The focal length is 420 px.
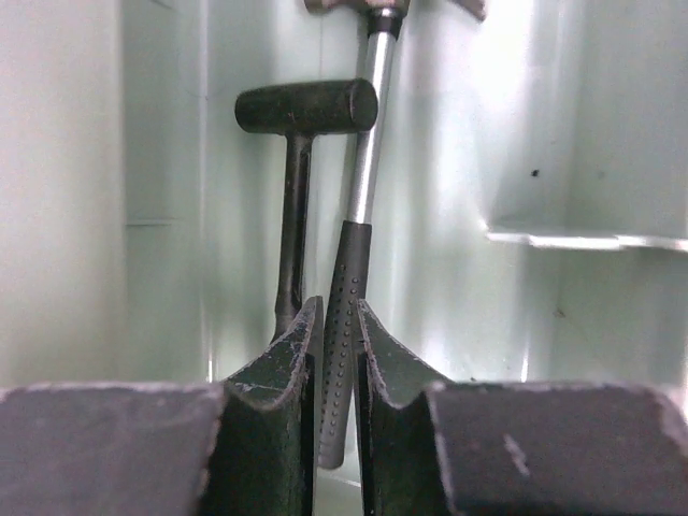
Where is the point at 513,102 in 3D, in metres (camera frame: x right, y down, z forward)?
(0.074, -0.068, 0.181)

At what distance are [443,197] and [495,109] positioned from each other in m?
0.044

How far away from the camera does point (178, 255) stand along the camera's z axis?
0.224m

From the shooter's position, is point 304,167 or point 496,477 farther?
point 304,167

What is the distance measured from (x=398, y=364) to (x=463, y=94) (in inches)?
5.66

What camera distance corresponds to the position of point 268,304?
22.9cm

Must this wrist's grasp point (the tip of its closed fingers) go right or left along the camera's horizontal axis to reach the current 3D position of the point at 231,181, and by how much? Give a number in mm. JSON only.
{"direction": "left", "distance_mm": 58}

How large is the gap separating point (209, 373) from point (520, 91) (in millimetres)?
218

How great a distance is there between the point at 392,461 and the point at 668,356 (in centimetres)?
6.9

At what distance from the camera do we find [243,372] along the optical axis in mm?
86

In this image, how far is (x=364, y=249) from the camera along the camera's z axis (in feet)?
0.655

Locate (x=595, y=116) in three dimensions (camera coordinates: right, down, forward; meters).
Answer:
(0.089, -0.050, 0.146)

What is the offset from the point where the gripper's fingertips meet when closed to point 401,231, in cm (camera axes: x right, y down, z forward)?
(3.1, -3.1, 5.3)

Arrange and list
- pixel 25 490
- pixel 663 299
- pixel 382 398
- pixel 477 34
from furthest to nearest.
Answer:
pixel 477 34, pixel 663 299, pixel 382 398, pixel 25 490

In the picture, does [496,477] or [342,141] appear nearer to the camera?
[496,477]

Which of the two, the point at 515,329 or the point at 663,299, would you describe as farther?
the point at 515,329

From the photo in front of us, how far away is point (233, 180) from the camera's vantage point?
22.8cm

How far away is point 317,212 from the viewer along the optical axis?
211mm

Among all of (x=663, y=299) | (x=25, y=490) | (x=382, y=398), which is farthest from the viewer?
(x=663, y=299)

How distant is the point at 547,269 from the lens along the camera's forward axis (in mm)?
180

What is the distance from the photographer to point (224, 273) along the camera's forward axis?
0.237 m

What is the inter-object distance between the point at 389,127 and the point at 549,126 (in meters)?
0.069

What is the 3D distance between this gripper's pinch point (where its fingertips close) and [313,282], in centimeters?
6.9

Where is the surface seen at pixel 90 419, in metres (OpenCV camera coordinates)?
(-0.020, 0.013, 0.033)

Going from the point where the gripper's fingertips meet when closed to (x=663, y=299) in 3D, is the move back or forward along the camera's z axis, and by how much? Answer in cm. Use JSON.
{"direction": "back", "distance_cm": 5.8}

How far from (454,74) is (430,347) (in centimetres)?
12.7

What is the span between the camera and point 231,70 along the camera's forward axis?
221mm
